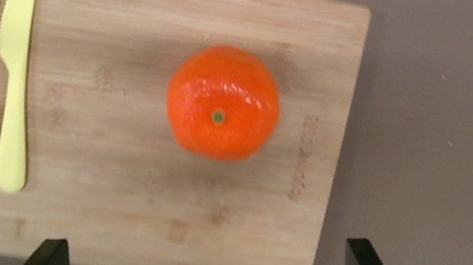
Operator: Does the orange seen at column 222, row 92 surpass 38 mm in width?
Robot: yes
